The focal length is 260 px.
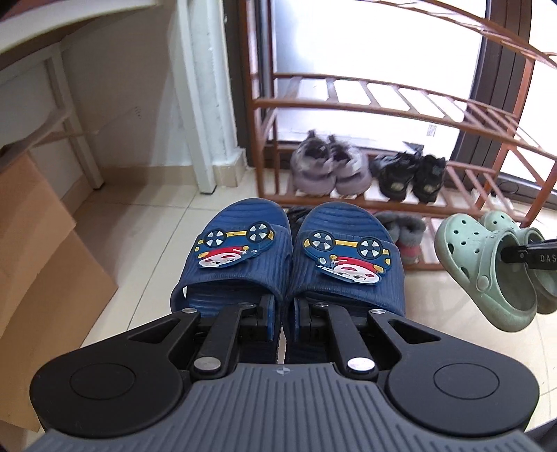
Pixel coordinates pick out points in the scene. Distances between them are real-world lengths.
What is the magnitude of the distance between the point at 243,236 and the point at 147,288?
62.2cm

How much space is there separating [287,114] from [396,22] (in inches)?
20.08

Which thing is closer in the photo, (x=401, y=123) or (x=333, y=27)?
(x=333, y=27)

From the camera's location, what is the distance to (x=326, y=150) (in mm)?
489

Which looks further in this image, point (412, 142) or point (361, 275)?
point (412, 142)

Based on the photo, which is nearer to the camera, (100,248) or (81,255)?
(81,255)

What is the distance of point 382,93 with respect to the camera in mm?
753

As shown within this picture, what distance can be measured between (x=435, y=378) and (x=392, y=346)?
1.9 centimetres

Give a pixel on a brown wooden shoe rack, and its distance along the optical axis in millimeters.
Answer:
(352, 104), 347 millimeters

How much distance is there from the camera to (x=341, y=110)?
13.86 inches

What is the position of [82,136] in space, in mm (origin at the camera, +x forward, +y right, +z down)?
(812, -864, -391)

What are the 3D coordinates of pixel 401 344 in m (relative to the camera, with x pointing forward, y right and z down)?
(0.068, 0.035, 0.035)

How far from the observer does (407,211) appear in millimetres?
480

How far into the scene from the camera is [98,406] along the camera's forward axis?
0.119ft

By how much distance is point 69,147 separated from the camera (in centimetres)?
80.0

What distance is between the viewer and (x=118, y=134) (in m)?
0.84

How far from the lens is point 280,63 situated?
73.6 cm

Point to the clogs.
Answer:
(487, 264)

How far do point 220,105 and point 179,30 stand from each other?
298mm
